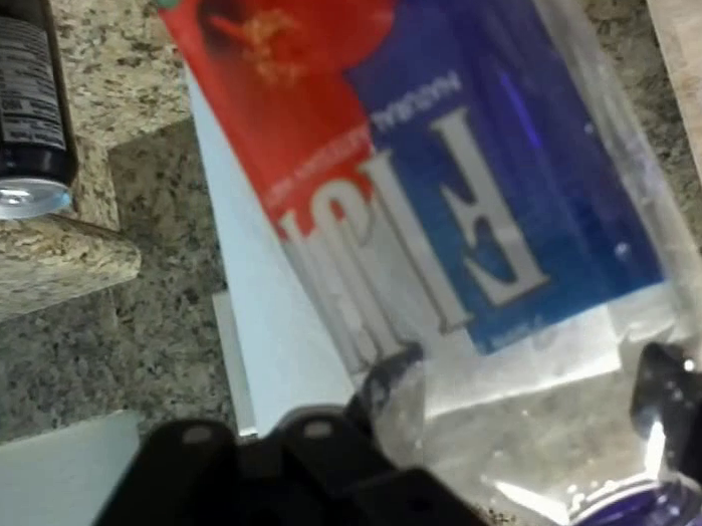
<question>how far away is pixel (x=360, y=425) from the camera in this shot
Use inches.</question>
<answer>4.8 inches</answer>
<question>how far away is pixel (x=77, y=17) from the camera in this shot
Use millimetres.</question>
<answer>466 millimetres</answer>
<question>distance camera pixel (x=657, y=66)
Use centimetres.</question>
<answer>49.3 centimetres</answer>
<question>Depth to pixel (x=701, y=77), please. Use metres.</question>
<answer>0.427 metres</answer>
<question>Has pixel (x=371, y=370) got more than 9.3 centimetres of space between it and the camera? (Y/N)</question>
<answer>Y</answer>
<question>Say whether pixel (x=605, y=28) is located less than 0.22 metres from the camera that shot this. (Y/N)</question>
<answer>N</answer>
